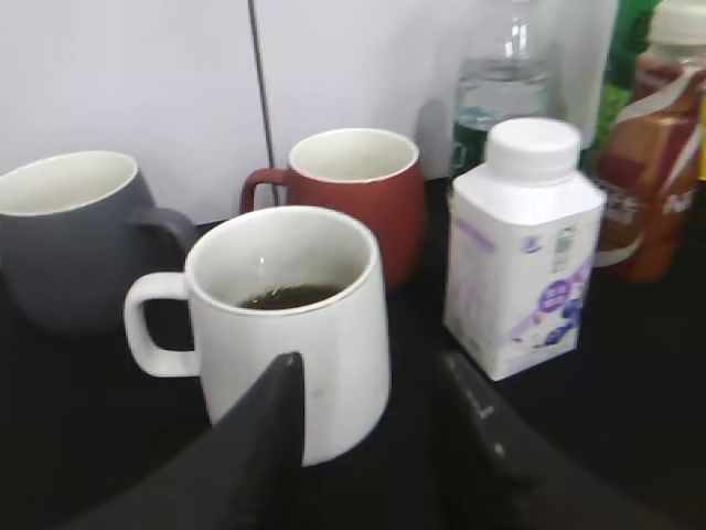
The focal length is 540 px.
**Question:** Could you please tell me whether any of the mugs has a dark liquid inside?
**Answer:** Yes, one does.

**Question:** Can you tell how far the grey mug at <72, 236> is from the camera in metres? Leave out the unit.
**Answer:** 0.275

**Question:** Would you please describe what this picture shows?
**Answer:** Three mugs in white, red and dark grey stand on a black surface beside several bottles, with a pale wall behind them and dark gripper fingers in the foreground.

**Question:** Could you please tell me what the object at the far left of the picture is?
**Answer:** It is a dark grey mug with a light interior.

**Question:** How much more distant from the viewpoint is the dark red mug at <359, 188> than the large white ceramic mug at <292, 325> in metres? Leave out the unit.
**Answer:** 0.090

